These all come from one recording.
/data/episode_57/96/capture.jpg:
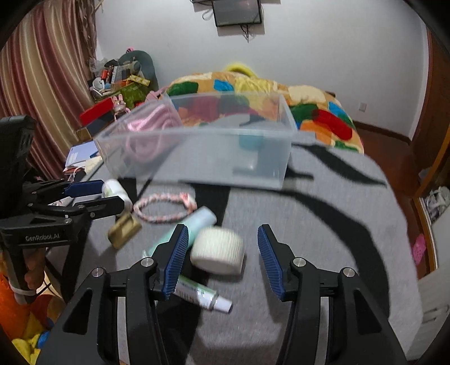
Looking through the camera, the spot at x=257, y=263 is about 133 mm away.
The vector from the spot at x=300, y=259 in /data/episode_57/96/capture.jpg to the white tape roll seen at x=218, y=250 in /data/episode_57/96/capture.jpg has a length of 54 mm.
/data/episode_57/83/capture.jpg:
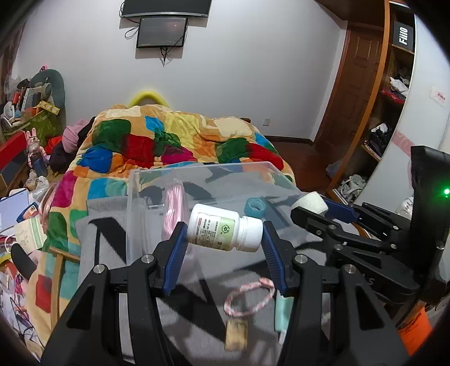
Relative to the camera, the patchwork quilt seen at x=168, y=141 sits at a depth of 701 mm.
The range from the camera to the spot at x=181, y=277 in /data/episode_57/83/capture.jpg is 193 mm.
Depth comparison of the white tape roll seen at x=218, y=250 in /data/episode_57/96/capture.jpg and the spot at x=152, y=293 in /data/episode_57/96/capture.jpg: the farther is the white tape roll seen at x=218, y=250 in /data/episode_57/96/capture.jpg.
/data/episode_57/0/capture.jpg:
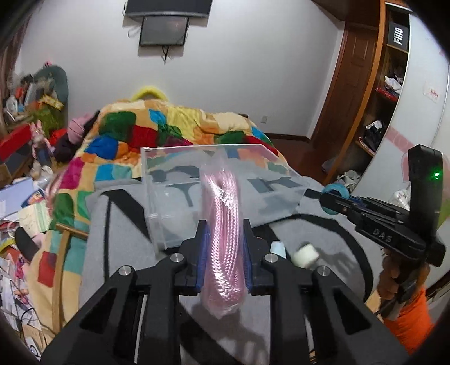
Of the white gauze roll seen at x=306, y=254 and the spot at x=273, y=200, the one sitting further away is the spot at x=273, y=200.
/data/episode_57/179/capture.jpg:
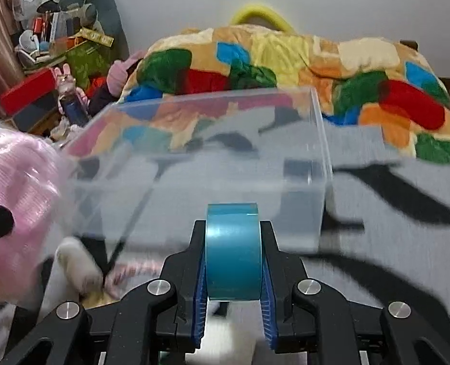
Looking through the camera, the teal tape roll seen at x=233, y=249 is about 94 mm away.
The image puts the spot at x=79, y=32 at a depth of 1492 mm.
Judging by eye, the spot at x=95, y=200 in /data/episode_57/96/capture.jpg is 133 mm from the camera.
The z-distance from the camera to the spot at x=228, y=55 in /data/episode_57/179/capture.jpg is 755 mm.
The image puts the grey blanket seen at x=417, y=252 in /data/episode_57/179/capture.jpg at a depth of 195 mm.
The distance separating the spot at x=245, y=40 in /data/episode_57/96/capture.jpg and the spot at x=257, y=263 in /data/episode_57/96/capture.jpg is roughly 1685 mm.
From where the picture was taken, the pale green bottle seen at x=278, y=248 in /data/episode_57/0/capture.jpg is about 230 mm away.
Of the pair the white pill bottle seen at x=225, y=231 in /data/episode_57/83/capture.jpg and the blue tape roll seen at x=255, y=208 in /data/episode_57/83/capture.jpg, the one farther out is the blue tape roll.
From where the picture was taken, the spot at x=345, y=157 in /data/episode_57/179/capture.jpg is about 317 mm away.
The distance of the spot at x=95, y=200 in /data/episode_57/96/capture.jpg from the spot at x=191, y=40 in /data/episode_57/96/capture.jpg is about 1752 mm.
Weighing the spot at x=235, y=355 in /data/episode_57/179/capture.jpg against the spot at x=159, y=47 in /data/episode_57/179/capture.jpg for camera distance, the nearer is the spot at x=235, y=355 in /data/episode_57/179/capture.jpg.
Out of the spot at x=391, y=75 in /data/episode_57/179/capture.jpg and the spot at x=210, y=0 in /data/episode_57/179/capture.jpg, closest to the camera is the spot at x=391, y=75 in /data/episode_57/179/capture.jpg.
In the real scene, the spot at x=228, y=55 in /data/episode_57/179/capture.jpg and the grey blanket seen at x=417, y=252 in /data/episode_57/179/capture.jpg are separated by 704 mm, point to point.
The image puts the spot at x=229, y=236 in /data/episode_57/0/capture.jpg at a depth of 114 mm.
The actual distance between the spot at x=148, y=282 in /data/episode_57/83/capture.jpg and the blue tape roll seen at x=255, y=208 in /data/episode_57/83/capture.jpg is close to 254 mm.
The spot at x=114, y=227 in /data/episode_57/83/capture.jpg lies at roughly 226 mm from the camera.
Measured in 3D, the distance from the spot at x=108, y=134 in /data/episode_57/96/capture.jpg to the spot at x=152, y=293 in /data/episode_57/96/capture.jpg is 241 mm.
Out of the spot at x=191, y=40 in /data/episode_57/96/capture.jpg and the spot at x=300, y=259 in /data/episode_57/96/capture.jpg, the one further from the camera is the spot at x=191, y=40 in /data/episode_57/96/capture.jpg.
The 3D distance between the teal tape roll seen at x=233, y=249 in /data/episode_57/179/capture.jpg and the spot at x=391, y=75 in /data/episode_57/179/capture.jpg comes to 696 mm.
